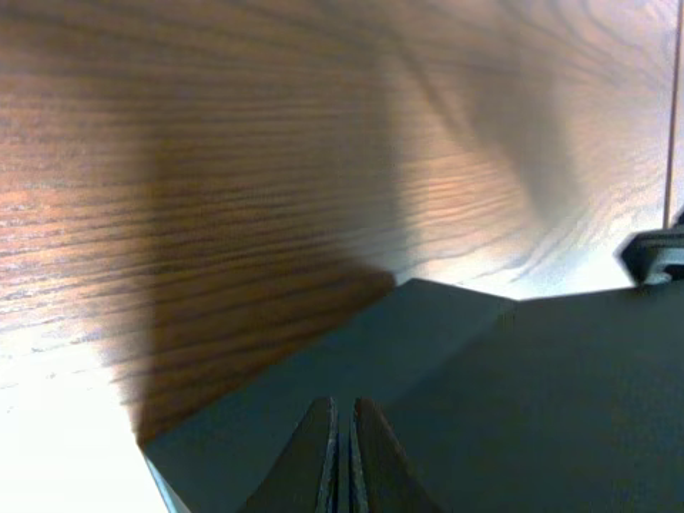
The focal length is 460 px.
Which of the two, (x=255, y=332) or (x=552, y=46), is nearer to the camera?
(x=255, y=332)

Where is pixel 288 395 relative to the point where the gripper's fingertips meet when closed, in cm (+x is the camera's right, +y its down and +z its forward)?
(-2.6, 3.6, 13.7)

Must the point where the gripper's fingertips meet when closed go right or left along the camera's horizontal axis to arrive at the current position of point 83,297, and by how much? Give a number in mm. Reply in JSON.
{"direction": "left", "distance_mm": 110}

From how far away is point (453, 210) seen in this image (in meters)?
0.376

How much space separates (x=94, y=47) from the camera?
0.190 m

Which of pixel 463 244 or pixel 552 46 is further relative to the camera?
pixel 552 46

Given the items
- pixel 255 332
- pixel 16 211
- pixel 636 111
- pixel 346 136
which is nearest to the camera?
pixel 16 211

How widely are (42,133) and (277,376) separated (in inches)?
6.32

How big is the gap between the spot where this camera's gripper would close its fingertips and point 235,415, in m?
0.148

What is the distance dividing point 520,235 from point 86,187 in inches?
15.29

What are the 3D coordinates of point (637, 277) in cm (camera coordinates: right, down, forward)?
(14.1, 1.0, 21.9)

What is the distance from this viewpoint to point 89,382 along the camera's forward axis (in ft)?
0.665

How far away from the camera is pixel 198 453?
204 millimetres

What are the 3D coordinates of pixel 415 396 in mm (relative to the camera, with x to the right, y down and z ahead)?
(32, 60, 199)

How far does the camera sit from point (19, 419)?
186 mm

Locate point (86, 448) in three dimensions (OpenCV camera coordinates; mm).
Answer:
(-115, 86, 205)

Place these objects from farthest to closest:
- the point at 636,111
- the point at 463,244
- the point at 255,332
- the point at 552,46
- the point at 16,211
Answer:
the point at 636,111 → the point at 552,46 → the point at 463,244 → the point at 255,332 → the point at 16,211

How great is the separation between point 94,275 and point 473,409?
16.7cm

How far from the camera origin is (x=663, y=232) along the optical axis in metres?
0.222

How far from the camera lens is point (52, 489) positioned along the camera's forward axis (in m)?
0.197

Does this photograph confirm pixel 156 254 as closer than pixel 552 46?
Yes

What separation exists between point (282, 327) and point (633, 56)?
633mm

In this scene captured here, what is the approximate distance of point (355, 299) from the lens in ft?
1.016

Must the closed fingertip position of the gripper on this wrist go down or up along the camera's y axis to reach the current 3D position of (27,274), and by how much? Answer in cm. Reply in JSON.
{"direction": "up", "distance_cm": 2.7}

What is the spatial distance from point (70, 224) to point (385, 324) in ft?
0.575

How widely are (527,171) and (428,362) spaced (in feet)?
0.988

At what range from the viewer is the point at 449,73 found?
0.352 metres
